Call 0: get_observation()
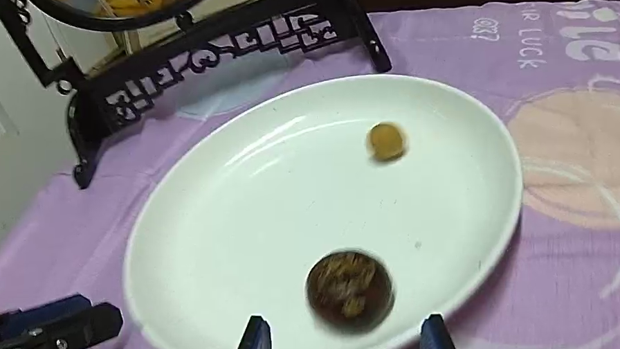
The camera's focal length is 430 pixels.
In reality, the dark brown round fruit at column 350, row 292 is 0.041 meters wide.
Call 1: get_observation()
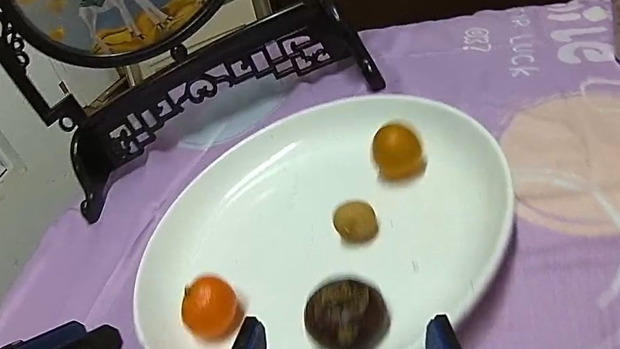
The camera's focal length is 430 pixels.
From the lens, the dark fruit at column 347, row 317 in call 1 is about 0.199 meters away.
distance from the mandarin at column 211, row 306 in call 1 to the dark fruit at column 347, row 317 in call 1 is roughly 0.086 meters
